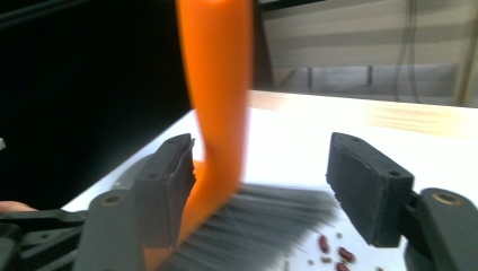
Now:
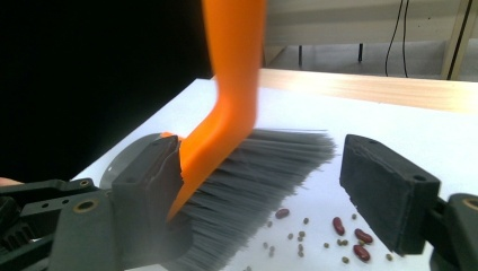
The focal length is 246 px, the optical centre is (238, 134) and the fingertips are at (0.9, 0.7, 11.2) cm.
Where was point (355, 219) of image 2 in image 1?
[340, 238]
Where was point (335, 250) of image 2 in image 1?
[319, 267]
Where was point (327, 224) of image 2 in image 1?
[313, 242]
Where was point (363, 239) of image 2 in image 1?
[345, 257]
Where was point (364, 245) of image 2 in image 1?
[346, 263]
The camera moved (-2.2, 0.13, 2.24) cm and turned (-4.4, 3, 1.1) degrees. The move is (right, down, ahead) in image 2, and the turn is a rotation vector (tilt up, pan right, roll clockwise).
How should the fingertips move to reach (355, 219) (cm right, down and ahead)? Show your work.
In image 1: (340, 238)
Lens distortion: small
With the camera's turn undone = (340, 238) rotated by (4.4, -3, -1.1) degrees = (324, 213)
Disparity in x = 324 - 355 = -31 px
Pixels from centre = 324 - 238 = 86 px
Depth = (focal length · move right - pixels from centre · move ahead) / disparity = (246 · (-2.2) - 86 · 2.24) / (-31) = (-541.2 - 192.64) / (-31) = -733.84 / (-31) = 23.7 cm
Right of the camera = (x - centre x) · depth / focal length = (355 - 238) · 23.7 / 246 = 11.3 cm
Down from the camera = (y - centre y) · depth / focal length = (219 - 134) · 23.7 / 246 = 8.2 cm
From the fingertips = (right, down, depth) - fingertips = (11.3, 8.2, 23.7) - (0.9, 0.7, 11.2) = (10.4, 7.5, 12.5) cm
Between the fingers? no
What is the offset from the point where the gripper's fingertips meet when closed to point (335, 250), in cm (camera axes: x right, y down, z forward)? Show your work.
In image 1: (319, 267)
Lens distortion: small
With the camera's turn undone = (319, 267) rotated by (4.4, -3, -1.1) degrees = (304, 240)
Disparity in x = 304 - 335 = -31 px
Pixels from centre = 304 - 238 = 66 px
Depth = (focal length · move right - pixels from centre · move ahead) / disparity = (246 · (-2.2) - 66 · 2.24) / (-31) = (-541.2 - 147.84) / (-31) = -689.04 / (-31) = 22.2 cm
Right of the camera = (x - centre x) · depth / focal length = (335 - 238) · 22.2 / 246 = 8.8 cm
Down from the camera = (y - centre y) · depth / focal length = (250 - 134) · 22.2 / 246 = 10.5 cm
From the fingertips = (right, down, depth) - fingertips = (8.8, 10.5, 22.2) - (0.9, 0.7, 11.2) = (7.9, 9.8, 11.0) cm
Between the fingers? no
